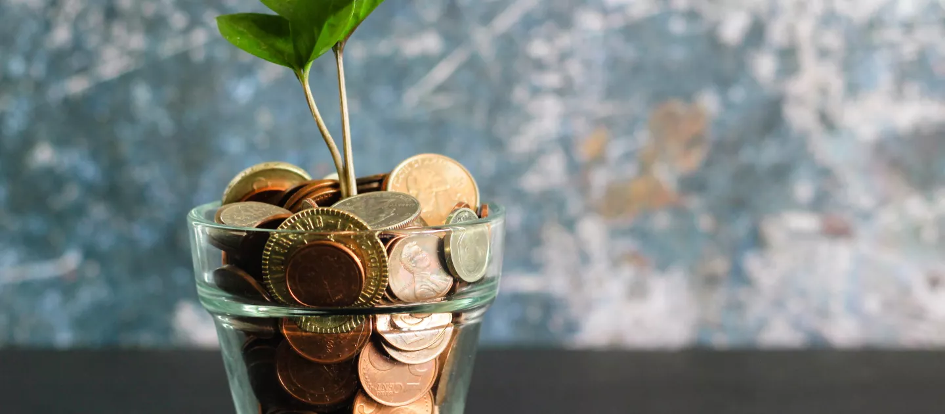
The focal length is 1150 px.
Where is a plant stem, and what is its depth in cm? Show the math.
Position in the image: (344, 120)
Edges: (338, 43), (352, 194)
Size in pixels = √((352 − 338)² + (194 − 43)²) = 152 px
Physical size ≈ 3.3 cm
Depth = focal length × physical size ÷ size in pixels = 1150 × 3.3 ÷ 152 = 25.0 cm
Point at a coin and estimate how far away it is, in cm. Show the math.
Position in the image: (324, 232)
Edges: (266, 245), (386, 256)
Size in pixels = √((386 − 266)² + (256 − 245)²) = 121 px
Physical size ≈ 2.3 cm
Depth = focal length × physical size ÷ size in pixels = 1150 × 2.3 ÷ 121 = 21.9 cm
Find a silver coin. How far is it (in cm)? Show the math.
Position in the image: (382, 209)
Edges: (333, 205), (420, 211)
Size in pixels = √((420 − 333)² + (211 − 205)²) = 87 px
Physical size ≈ 1.8 cm
Depth = focal length × physical size ÷ size in pixels = 1150 × 1.8 ÷ 87 = 23.8 cm
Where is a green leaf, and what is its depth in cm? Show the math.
Position in the image: (260, 36)
Edges: (217, 17), (294, 53)
Size in pixels = √((294 − 217)² + (53 − 17)²) = 85 px
Physical size ≈ 1.8 cm
Depth = focal length × physical size ÷ size in pixels = 1150 × 1.8 ÷ 85 = 24.4 cm
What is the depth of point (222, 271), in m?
0.235
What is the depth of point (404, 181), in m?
0.259
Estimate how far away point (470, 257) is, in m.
0.235
